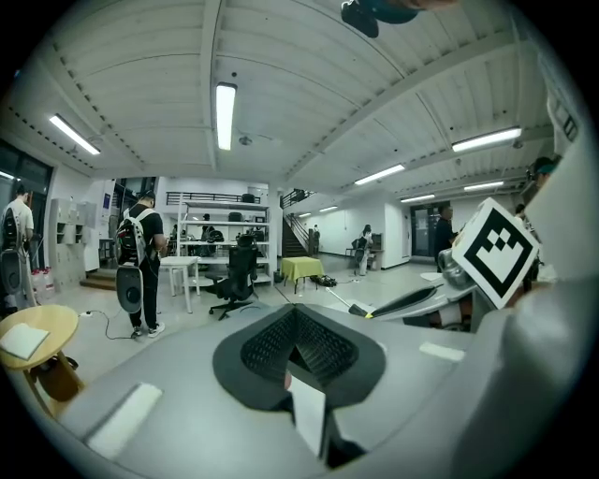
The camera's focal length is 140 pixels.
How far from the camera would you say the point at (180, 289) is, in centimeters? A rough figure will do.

228 centimeters

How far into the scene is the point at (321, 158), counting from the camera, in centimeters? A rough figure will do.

286 centimeters

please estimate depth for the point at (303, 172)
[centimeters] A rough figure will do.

359 centimeters

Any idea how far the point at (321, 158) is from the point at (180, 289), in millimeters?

4070 millimeters

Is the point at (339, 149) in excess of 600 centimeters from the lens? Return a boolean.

false

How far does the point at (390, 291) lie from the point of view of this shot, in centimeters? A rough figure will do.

269 centimeters

